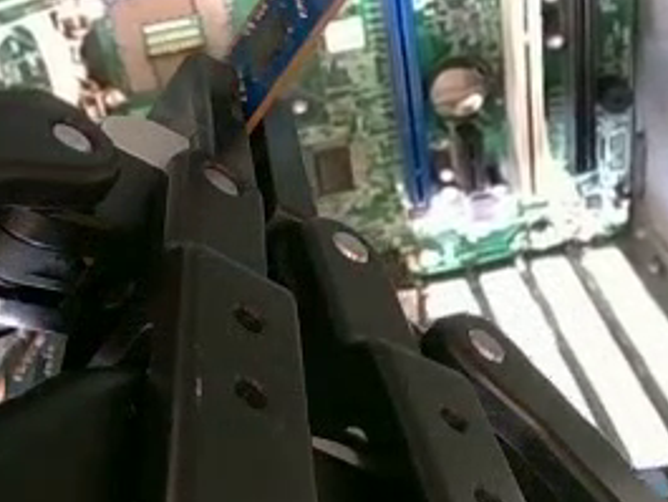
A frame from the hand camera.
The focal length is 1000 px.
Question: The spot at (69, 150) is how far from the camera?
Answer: about 105 millimeters

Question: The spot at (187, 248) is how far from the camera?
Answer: about 100 millimeters

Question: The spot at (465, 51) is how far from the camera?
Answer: about 358 millimeters

